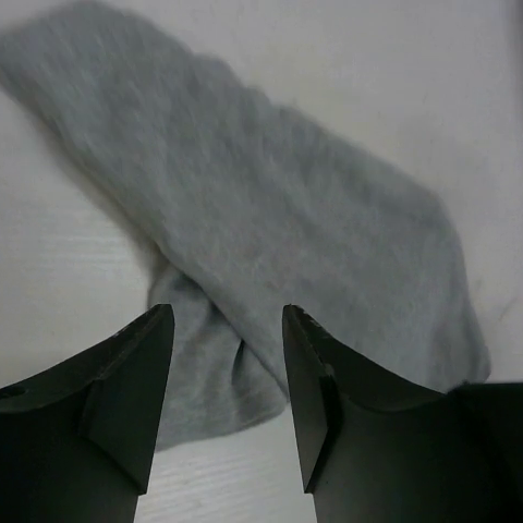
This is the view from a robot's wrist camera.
Q: After a 20 centimetres push forward along its pointing axis, is the end effector still shy of the grey garment @ x=270, y=211? (Y/N)
A: N.
Q: Which way must you shift to be aligned with the grey garment @ x=270, y=211: left or right?
A: Right.
